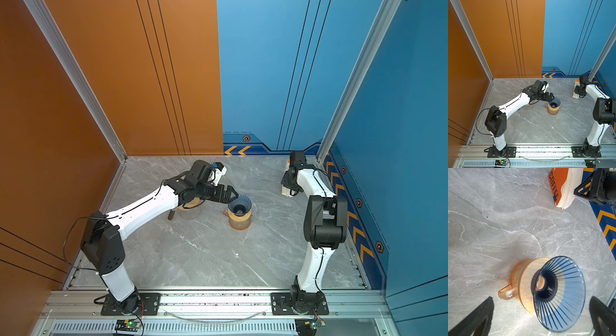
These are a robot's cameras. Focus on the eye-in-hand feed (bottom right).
[request] how far should the hand go to the side and up or down to be in front of the white coffee filters at (570, 184)
[reply] Right 93 mm and up 111 mm
[request] How far away is the amber carafe at (514, 277) from the hand's fingertips?
[reply] 147 mm
[request] How far is the white coffee filters at (570, 184) from me, looking through this camera?
[reply] 310 mm
